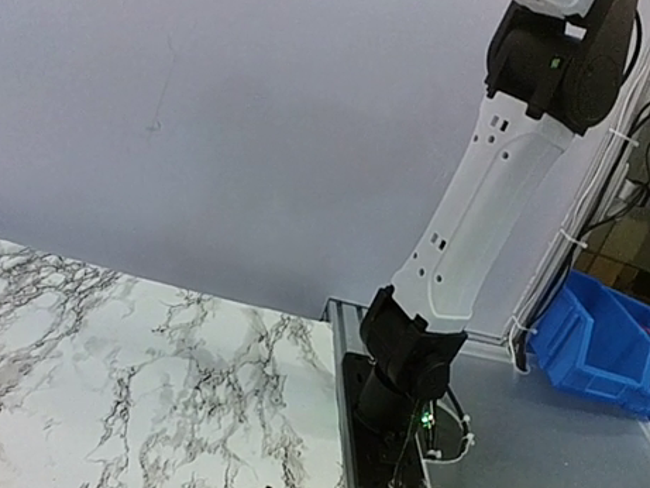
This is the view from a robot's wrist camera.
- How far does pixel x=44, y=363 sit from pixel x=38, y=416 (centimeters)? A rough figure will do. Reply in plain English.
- About 7 cm apart.
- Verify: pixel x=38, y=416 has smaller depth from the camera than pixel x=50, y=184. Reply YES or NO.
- YES
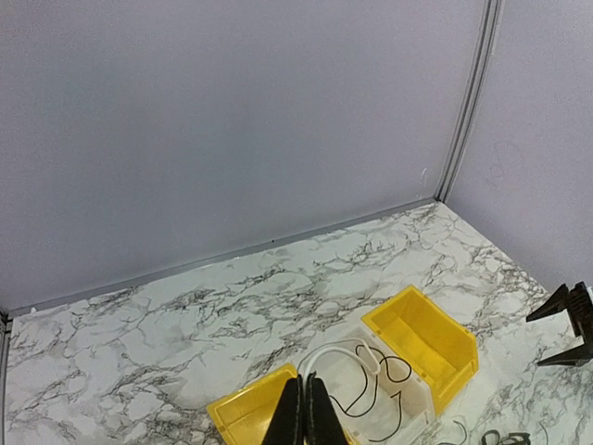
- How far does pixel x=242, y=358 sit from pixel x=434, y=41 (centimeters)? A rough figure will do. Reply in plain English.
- About 73 cm apart.
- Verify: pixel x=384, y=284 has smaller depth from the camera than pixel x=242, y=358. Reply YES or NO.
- NO
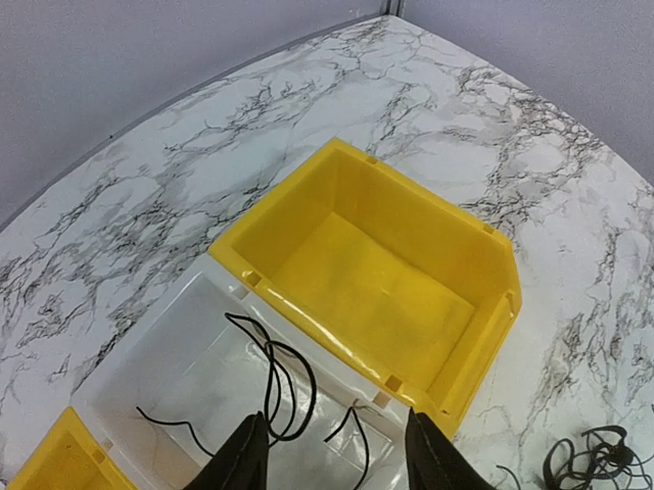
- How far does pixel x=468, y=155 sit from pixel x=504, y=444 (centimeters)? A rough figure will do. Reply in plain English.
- About 28 cm apart.
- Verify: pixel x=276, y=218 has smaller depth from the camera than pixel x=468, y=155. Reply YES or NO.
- YES
